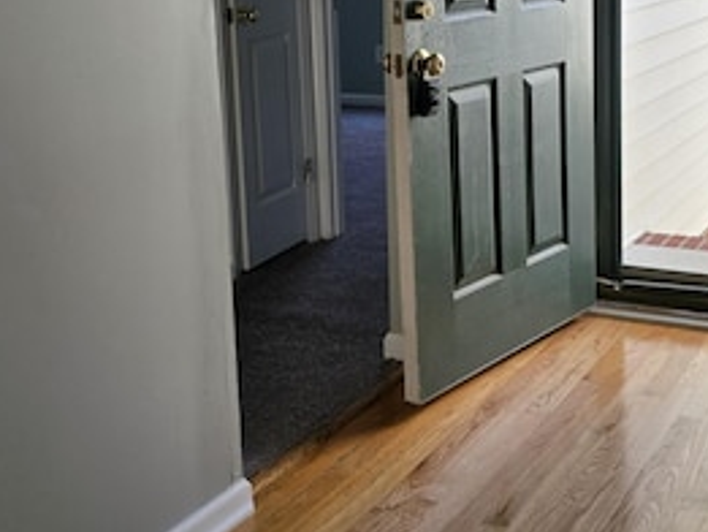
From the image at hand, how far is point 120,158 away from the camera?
2244 mm

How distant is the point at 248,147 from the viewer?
176 inches

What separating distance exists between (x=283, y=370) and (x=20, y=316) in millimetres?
1479

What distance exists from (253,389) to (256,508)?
650mm

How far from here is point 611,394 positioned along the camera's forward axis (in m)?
3.25

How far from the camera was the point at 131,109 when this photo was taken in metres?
2.25

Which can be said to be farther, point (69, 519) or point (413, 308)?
point (413, 308)

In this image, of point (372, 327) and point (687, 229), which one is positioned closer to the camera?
point (372, 327)

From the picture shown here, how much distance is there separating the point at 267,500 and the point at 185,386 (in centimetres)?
43

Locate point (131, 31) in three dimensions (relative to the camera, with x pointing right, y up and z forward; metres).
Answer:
(-0.41, 0.44, 2.22)

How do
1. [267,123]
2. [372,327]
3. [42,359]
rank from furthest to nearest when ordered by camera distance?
[267,123] → [372,327] → [42,359]

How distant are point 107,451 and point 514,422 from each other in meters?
1.19

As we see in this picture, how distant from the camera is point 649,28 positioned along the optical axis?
175 inches

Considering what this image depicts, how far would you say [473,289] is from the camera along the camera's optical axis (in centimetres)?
329

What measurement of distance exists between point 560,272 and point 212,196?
1462 millimetres

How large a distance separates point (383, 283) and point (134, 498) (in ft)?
6.62

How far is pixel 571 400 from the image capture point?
3.23 m

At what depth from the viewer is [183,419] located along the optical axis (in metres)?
2.49

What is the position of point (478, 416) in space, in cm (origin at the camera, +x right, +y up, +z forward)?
(32, -38, 316)

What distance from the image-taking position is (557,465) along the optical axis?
9.43ft

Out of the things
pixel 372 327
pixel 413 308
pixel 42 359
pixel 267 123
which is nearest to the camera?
pixel 42 359

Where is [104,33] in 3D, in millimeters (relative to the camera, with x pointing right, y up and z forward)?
(-450, 418, 2159)

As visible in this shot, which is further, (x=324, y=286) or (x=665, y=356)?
(x=324, y=286)
